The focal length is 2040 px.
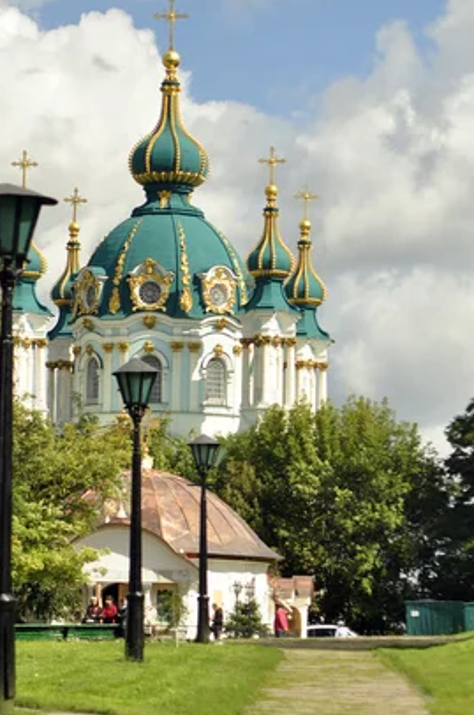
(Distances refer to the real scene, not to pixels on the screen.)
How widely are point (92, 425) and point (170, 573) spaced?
6022 mm

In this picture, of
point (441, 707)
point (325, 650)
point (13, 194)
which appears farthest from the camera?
point (325, 650)

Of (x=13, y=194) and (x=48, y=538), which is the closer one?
(x=13, y=194)

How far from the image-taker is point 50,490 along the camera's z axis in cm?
5629

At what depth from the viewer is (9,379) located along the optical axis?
17.6 metres

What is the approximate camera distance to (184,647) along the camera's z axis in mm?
37866

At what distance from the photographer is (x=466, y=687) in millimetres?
24289

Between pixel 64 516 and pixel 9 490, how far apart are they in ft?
127

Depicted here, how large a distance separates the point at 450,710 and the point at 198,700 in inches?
98.4

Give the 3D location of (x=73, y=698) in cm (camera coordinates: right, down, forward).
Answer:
(-158, 329, 1968)

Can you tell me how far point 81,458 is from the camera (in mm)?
56144

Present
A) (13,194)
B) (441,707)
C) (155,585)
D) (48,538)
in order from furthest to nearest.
(155,585) → (48,538) → (441,707) → (13,194)

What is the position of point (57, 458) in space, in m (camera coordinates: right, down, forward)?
(-4.86, 2.74, 55.13)

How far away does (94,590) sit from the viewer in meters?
67.5

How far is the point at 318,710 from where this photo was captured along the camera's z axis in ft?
66.1

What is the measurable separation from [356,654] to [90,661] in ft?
42.7

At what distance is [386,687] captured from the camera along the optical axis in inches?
979

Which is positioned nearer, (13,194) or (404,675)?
(13,194)

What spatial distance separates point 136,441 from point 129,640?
9.23 feet

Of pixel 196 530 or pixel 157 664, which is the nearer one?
pixel 157 664

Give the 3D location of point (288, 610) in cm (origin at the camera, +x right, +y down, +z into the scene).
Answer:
(178, 880, 7109)

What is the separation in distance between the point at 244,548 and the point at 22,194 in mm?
55389

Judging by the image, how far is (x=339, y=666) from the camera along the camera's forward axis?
32.3 m
